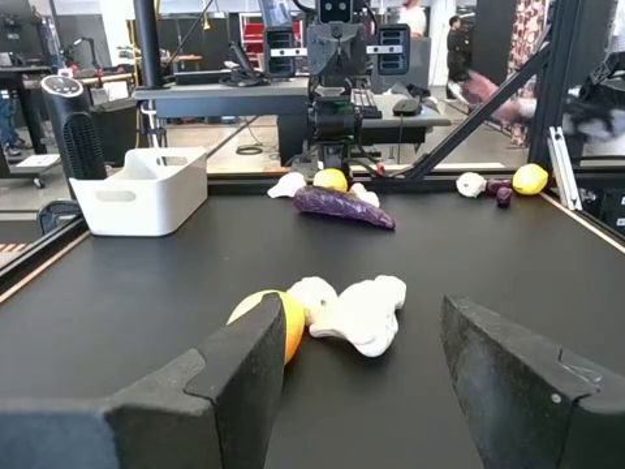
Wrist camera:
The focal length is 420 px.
point [397, 156] depth (inches) = 38
more distant: point [482, 353] or point [455, 288] = point [455, 288]
depth reading for point [423, 119] (inches) = 41
deeper object, point [369, 283] vs point [339, 401] = point [369, 283]
